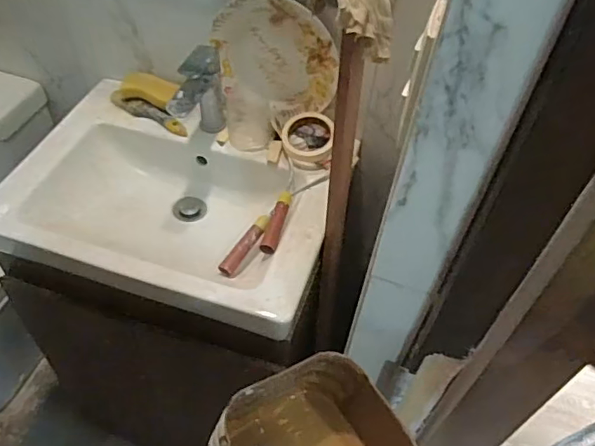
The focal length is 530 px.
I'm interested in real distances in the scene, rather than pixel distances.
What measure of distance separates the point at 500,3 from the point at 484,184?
0.108 meters

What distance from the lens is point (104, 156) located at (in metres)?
1.041

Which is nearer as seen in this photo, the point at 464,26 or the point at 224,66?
the point at 464,26

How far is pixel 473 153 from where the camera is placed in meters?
0.313

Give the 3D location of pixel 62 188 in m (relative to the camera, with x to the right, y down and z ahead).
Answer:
(-0.423, -0.061, 0.949)

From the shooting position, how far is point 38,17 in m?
1.111

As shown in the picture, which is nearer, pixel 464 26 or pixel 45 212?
pixel 464 26

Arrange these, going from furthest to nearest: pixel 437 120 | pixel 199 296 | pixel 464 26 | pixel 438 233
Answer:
pixel 199 296
pixel 438 233
pixel 437 120
pixel 464 26

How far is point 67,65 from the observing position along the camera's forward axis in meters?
1.176

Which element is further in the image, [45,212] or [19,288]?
[19,288]

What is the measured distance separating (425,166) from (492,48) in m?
0.082

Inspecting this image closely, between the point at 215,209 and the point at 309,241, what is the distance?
0.836ft

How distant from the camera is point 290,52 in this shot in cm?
96.7

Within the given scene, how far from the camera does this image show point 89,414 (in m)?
1.414

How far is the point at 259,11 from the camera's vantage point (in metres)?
0.929

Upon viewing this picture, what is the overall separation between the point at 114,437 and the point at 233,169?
3.073ft

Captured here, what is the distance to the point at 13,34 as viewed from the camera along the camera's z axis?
1153mm

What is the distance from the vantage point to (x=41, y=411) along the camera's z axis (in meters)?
1.448

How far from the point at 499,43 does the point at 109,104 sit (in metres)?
0.970

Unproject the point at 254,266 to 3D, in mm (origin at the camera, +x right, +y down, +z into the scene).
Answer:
(-71, 72, 865)

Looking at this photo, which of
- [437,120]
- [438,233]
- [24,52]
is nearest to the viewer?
[437,120]

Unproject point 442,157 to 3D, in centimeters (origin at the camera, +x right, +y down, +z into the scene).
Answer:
(8.5, -3.8, 32.1)

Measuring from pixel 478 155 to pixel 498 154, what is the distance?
0.010m
